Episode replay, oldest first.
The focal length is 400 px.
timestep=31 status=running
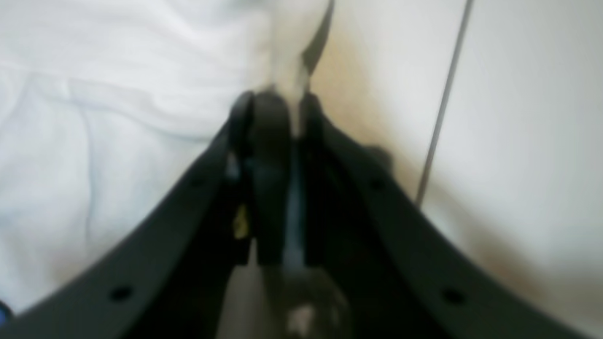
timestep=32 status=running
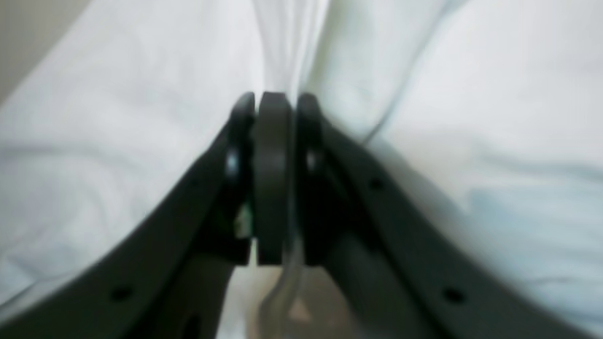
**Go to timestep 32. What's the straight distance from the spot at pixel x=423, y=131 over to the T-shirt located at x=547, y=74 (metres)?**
0.04 meters.

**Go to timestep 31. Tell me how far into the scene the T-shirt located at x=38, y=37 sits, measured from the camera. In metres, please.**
0.13 meters.

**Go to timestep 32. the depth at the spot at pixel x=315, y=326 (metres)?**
0.18 meters.

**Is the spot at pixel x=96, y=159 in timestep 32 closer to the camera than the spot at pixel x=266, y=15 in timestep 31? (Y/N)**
N.

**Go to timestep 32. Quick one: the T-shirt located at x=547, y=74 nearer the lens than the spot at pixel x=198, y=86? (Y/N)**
Y.

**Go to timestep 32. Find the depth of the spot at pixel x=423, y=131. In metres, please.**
0.13 meters.

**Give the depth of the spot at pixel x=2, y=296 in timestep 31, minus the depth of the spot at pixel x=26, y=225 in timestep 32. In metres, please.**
-0.15 meters.

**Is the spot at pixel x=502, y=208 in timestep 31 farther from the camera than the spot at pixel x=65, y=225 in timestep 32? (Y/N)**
N.

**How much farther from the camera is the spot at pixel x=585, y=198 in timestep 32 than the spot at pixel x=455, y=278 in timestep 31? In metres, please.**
0.06 meters.

